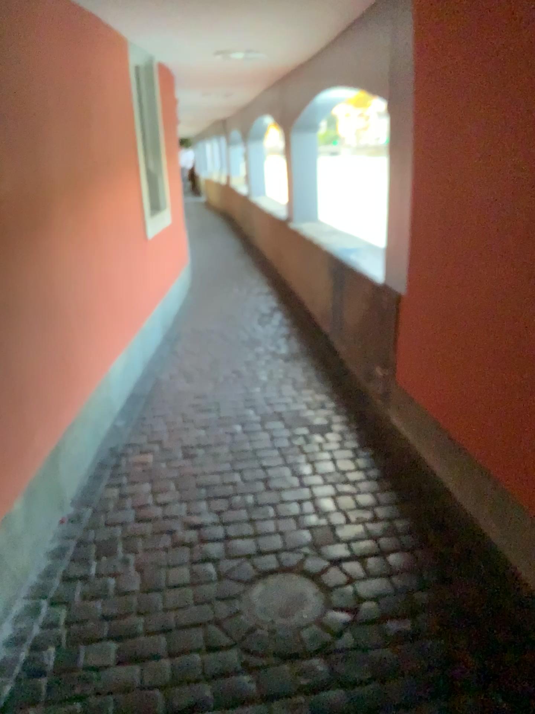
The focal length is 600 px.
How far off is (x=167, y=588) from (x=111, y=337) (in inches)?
60.9

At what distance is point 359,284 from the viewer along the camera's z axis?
3498mm

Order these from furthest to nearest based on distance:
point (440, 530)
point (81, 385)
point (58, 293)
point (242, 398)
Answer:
point (242, 398)
point (81, 385)
point (58, 293)
point (440, 530)

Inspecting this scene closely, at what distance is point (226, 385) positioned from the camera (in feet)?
11.4

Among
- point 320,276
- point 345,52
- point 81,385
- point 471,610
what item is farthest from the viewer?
point 320,276

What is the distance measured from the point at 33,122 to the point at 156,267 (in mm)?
1993

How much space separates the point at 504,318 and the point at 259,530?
1134 mm

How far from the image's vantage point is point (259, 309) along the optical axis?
4648 millimetres

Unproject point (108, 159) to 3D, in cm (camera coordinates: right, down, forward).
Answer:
(-82, -99, 311)

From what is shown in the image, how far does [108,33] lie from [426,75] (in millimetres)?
1663

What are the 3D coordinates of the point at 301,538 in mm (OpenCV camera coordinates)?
(124, 676, 2141)

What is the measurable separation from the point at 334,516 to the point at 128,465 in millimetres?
989

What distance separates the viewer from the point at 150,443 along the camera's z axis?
2.88 meters

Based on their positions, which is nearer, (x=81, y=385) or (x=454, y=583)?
(x=454, y=583)

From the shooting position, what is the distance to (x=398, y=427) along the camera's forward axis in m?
2.83

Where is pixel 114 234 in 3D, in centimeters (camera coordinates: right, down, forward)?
(-81, -61, 318)

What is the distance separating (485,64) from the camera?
6.34 feet

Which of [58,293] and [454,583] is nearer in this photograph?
[454,583]

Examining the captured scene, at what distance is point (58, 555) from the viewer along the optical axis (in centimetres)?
211

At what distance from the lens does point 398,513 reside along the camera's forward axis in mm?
2242

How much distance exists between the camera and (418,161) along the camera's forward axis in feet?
8.25

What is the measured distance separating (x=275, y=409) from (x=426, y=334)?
944mm

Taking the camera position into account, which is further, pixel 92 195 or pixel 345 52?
pixel 345 52
